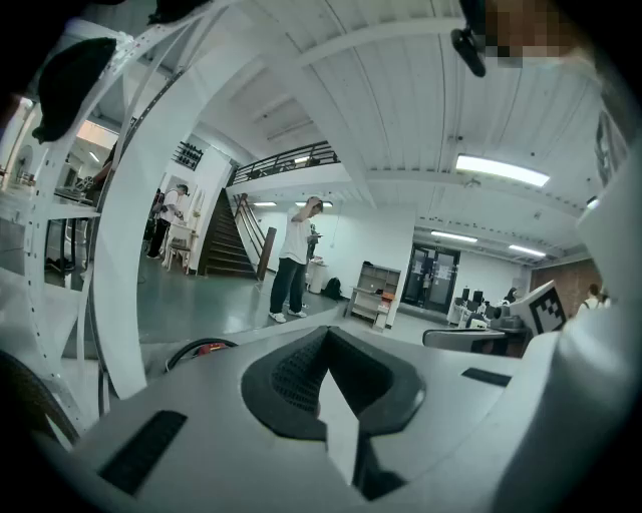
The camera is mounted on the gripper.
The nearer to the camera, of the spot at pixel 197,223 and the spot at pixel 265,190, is the spot at pixel 197,223.
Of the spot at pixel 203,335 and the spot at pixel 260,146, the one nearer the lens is the spot at pixel 203,335.
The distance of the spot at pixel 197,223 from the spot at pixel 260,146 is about 6.06m.
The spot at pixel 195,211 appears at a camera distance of 2.26m.
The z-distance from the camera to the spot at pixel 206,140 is 4.64m.
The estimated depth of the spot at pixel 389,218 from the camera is 3.50m.
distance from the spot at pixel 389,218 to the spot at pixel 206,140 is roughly 7.98m
